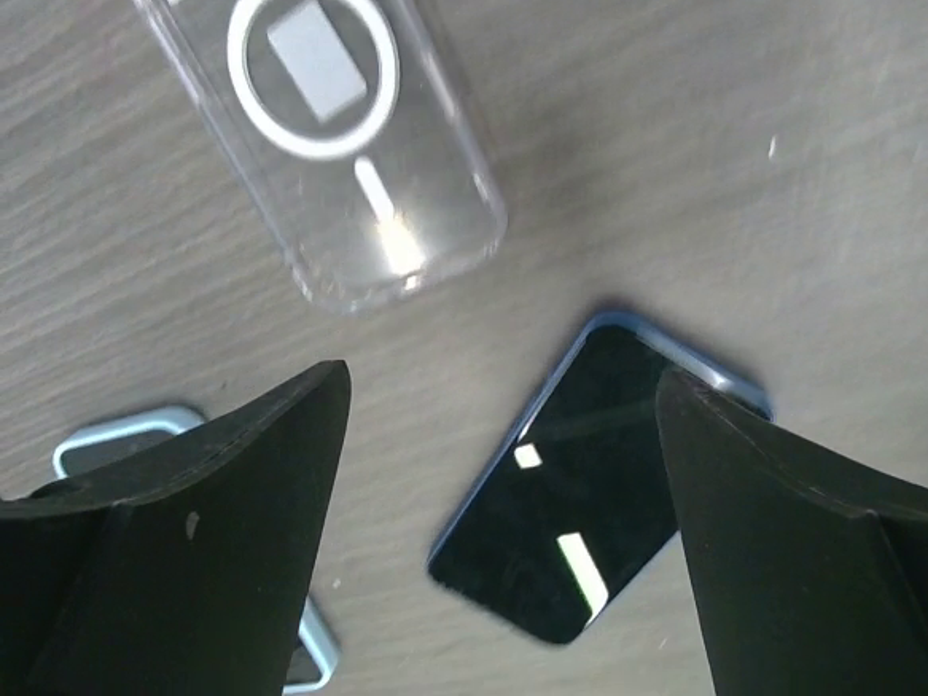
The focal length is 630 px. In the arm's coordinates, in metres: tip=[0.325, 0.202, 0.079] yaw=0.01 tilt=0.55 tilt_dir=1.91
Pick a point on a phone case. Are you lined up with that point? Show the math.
Phone case: at (292, 34)
Going straight down, the gripper lands at: (541, 299)
Offset right in the image ~ -0.077 m
Offset up in the image ~ 0.083 m
Image right, in the arm's axes = (cos(yaw), sin(yaw)) = (cos(0.01), sin(0.01)) = (1.000, 0.010)
Image up, in the arm's axes = (-sin(yaw), cos(yaw)) = (-0.010, 1.000)
Move = offset right * image right + offset up * image up = -0.077 * (1.000, 0.010) + 0.083 * (-0.010, 1.000) = (-0.078, 0.082) m
New position = tip + move = (0.325, 0.202) + (-0.078, 0.082) = (0.247, 0.284) m
Length of the move = sqrt((-0.078)**2 + 0.082**2) = 0.113 m
Lined up (within 0.02 m)? 0.113 >= 0.02, so no
